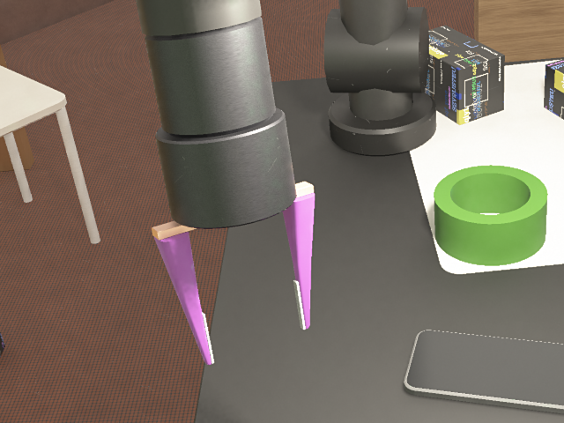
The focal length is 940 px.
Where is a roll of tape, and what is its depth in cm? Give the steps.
Pixel: (493, 230)
Opposite edges: (434, 215), (546, 215)
Size in the image = 546 - 434 = 112 px
True size ≈ 10.4 cm
Distance from the camera = focal length · true size / size in the image = 940 · 10.4 / 112 = 87.3 cm
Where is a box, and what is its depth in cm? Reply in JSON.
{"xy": [463, 76], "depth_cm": 109.6}
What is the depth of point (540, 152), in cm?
105.4
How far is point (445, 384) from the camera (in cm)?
75.0
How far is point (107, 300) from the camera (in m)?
2.460
